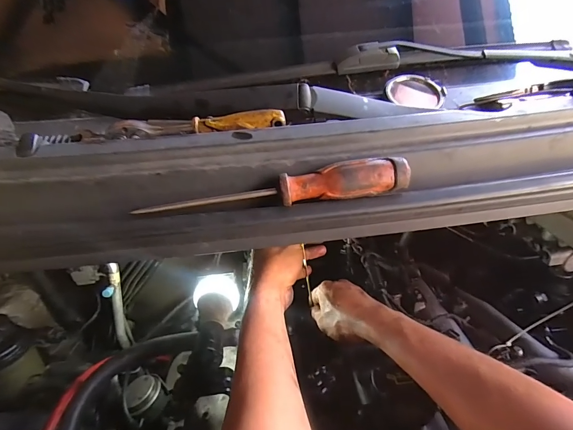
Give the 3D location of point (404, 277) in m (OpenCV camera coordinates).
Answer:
(0.192, 0.101, 0.547)

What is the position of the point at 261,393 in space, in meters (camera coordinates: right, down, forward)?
(-0.020, 0.140, 0.265)

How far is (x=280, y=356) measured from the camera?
303mm

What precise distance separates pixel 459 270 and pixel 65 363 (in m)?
0.782

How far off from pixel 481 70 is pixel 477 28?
41.00 inches

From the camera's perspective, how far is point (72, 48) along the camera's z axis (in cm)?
152.9

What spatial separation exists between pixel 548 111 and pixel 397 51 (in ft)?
0.602

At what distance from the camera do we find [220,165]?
29.1 cm

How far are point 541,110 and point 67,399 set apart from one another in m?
0.580

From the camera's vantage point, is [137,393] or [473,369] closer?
[473,369]

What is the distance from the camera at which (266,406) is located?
257mm

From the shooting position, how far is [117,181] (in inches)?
11.20

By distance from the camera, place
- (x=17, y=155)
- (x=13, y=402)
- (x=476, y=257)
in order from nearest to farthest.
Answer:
(x=17, y=155) < (x=13, y=402) < (x=476, y=257)

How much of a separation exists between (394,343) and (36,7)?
179.7 centimetres

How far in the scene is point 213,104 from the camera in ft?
1.159

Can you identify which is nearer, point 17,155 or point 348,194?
point 348,194

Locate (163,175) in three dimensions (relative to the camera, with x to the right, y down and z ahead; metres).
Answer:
(-0.104, -0.033, 0.285)

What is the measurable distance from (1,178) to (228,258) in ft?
1.451

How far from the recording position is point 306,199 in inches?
10.92

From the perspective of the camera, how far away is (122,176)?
0.931 ft

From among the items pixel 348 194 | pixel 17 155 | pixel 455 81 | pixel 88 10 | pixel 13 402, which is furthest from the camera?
pixel 88 10

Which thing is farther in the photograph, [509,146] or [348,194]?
[509,146]

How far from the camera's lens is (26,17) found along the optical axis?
1320 mm
